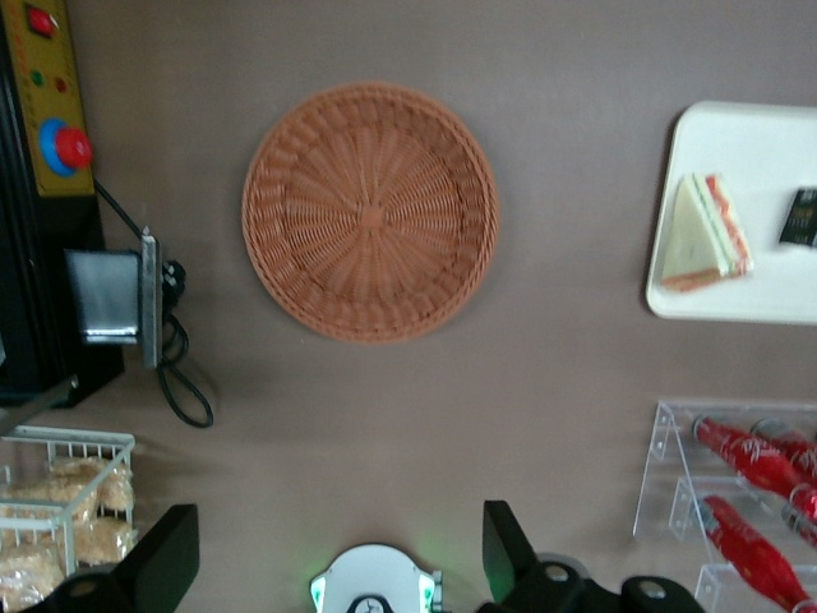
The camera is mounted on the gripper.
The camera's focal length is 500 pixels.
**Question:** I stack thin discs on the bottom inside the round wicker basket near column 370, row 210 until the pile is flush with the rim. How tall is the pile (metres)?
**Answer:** 0.04

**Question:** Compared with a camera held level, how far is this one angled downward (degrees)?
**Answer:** 76

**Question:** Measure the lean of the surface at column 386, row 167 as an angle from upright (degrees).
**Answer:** 85

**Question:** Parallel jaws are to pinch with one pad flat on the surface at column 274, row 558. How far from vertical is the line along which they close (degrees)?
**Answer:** 0

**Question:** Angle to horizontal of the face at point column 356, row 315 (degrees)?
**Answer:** 45

